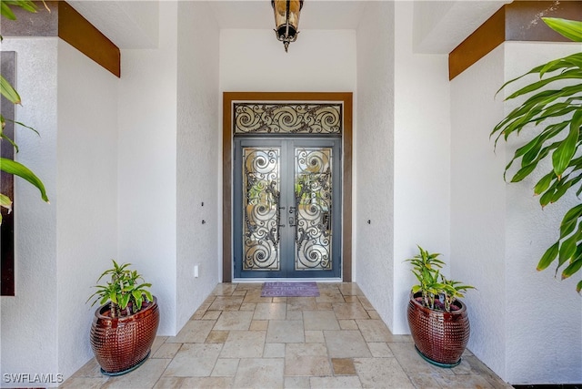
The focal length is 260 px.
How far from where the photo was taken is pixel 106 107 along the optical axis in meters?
2.39

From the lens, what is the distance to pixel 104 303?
1.98m

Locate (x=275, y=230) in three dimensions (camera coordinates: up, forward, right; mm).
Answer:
(-542, 4016, -243)

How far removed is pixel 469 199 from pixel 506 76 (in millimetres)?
974

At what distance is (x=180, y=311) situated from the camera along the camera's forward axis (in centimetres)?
259

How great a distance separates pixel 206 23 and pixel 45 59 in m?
1.97

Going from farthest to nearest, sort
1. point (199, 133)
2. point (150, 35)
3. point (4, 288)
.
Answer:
point (199, 133)
point (150, 35)
point (4, 288)

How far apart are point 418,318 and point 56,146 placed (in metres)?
3.04

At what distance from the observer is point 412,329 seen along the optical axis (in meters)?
2.20

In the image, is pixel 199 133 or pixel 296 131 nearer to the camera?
pixel 199 133

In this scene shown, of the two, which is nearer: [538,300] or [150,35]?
[538,300]

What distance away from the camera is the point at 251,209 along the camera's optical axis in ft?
13.2

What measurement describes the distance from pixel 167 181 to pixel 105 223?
0.65 meters

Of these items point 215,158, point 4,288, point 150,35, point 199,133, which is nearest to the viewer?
point 4,288

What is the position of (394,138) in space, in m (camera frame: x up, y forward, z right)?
(0.53, 2.53, 0.99)

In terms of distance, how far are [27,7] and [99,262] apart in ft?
6.11

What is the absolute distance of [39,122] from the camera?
1.89 meters

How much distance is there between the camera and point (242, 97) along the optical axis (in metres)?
3.89

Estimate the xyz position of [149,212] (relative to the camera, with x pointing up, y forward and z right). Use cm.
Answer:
(-17, 248, -134)

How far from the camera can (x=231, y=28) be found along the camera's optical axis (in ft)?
12.8

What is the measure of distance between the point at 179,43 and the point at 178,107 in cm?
62

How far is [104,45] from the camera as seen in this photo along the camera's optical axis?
7.55 ft

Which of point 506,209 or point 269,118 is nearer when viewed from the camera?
point 506,209
